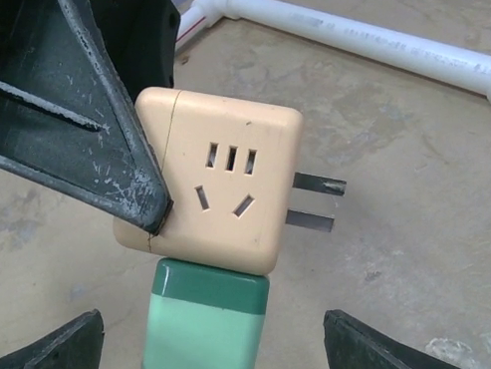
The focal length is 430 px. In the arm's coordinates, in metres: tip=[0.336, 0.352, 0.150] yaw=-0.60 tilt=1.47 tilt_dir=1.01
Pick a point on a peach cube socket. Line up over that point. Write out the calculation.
Peach cube socket: at (217, 188)
Where the gripper would land: (213, 316)
Error right in the image ≈ 0.012 m
Error up in the image ≈ 0.028 m
Image right, in the arm's axes = (cos(yaw), sin(yaw)) = (cos(-0.60), sin(-0.60)) = (0.825, -0.565)
Image up, in the arm's axes = (-sin(yaw), cos(yaw)) = (0.565, 0.825)
Move = error right * image right + error up * image up = 0.012 * (0.825, -0.565) + 0.028 * (0.565, 0.825) = (0.026, 0.016) m
Target = tip + move = (0.336, 0.352) + (0.026, 0.016) = (0.362, 0.368) m
Length of the move = sqrt(0.026^2 + 0.016^2) = 0.031 m
Lined up before the move (within 0.02 m)? 0.031 >= 0.02, so no
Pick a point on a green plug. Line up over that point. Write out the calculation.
Green plug: at (202, 329)
Where the gripper would land: (213, 316)
Error right in the image ≈ -0.004 m
Error up in the image ≈ -0.005 m
Image right, in the arm's axes = (cos(yaw), sin(yaw)) = (cos(-0.60), sin(-0.60)) = (0.825, -0.565)
Image up, in the arm's axes = (-sin(yaw), cos(yaw)) = (0.565, 0.825)
Move = error right * image right + error up * image up = -0.004 * (0.825, -0.565) + (-0.005) * (0.565, 0.825) = (-0.006, -0.002) m
Target = tip + move = (0.336, 0.352) + (-0.006, -0.002) = (0.330, 0.350) m
Length of the move = sqrt((-0.006)^2 + (-0.002)^2) = 0.006 m
Lined up before the move (within 0.02 m)? 0.006 < 0.02, so yes
